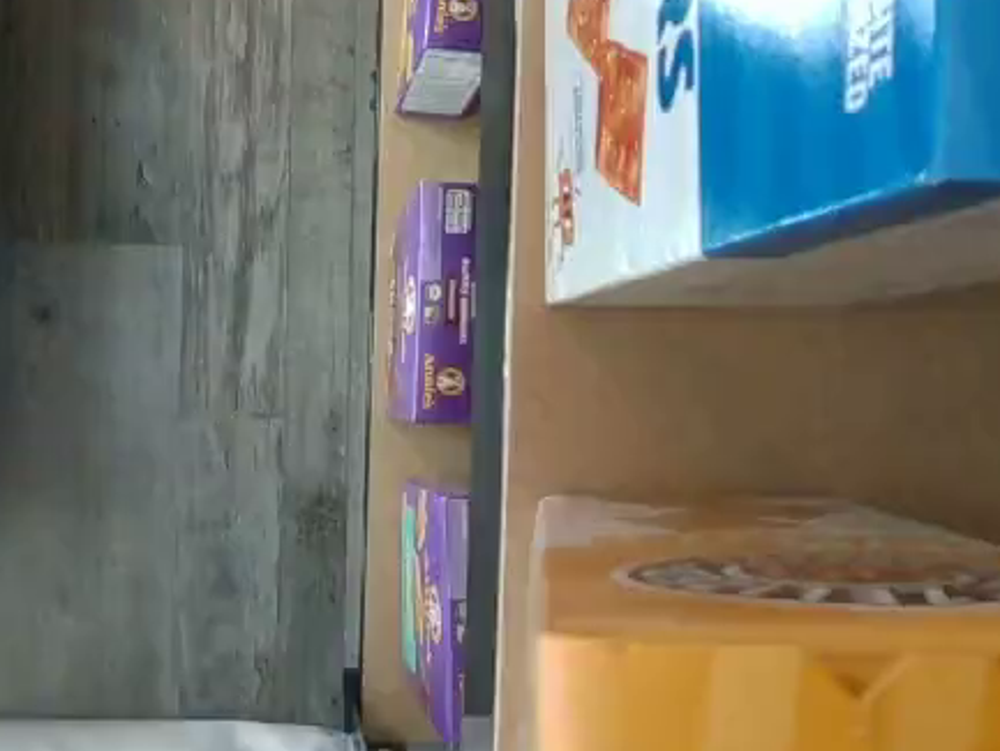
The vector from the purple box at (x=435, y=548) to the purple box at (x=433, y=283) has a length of 6.2 inches.
